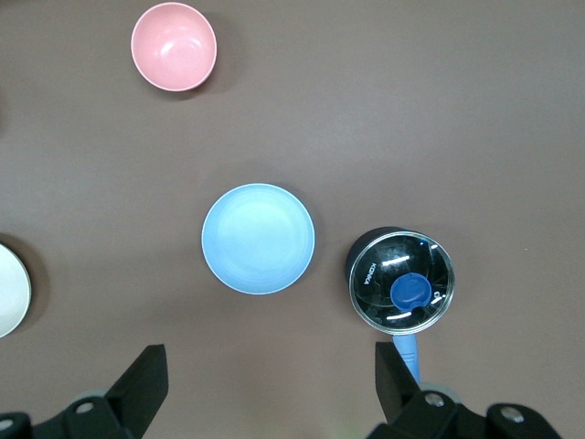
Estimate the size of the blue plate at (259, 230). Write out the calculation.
Actual size ≈ 19.8 cm
Edge pixels: (202, 239), (313, 239)
Apparent size = 313 − 202 = 111 px
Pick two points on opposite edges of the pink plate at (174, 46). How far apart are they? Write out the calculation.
Actual size ≈ 13.5 cm
Edge pixels: (131, 46), (216, 46)
Apparent size = 216 − 131 = 85 px
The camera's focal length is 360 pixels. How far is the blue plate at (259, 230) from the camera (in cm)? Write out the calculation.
Distance = focal length × actual size / apparent size = 360 × 19.8 / 111 = 64.2 cm
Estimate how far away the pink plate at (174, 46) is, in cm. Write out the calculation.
Distance = focal length × actual size / apparent size = 360 × 13.5 / 85 = 57.2 cm
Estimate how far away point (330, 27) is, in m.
0.60
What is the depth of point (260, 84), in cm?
61.5
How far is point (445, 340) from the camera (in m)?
0.67
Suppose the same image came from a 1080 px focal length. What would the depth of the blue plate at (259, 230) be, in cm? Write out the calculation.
Distance = focal length × actual size / apparent size = 1080 × 19.8 / 111 = 192.6 cm
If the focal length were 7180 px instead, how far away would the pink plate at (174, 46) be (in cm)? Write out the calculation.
Distance = focal length × actual size / apparent size = 7180 × 13.5 / 85 = 1140.4 cm
